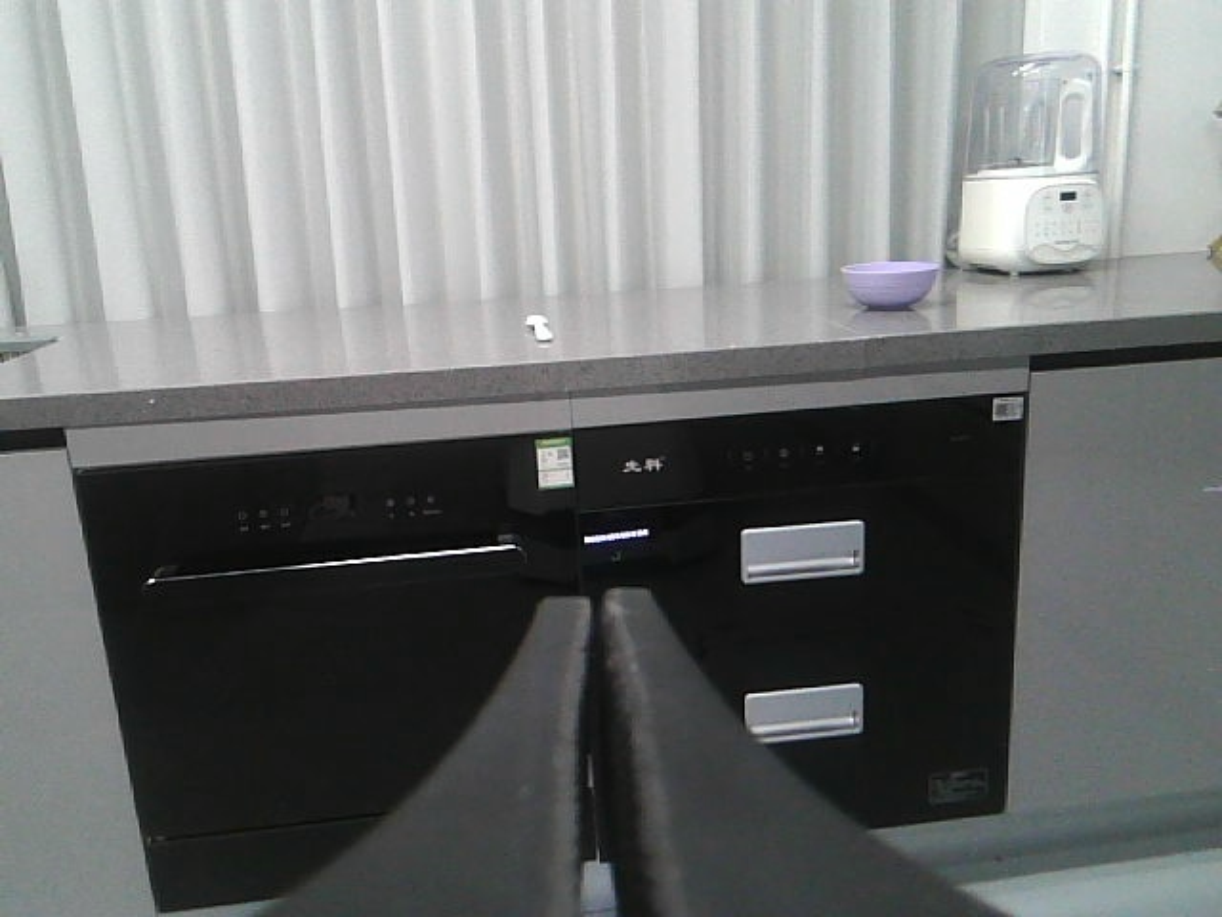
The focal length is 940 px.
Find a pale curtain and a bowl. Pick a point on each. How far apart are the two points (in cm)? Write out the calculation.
Pale curtain: pixel (478, 144), depth ≈ 164.5 cm
Bowl: pixel (890, 283), depth ≈ 134.2 cm
Difference in the image plane ≈ 68.2 cm
Depth difference = 164.5 - 134.2 = 30.3 cm
Straight-line distance = √(difference in the image plane² + depth difference²) = √(68.2² + 30.3²) = 74.6 cm
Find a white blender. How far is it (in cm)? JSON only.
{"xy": [1032, 163], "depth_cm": 157.7}
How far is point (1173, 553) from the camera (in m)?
1.30
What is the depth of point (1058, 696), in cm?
133.0
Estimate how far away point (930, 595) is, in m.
1.26
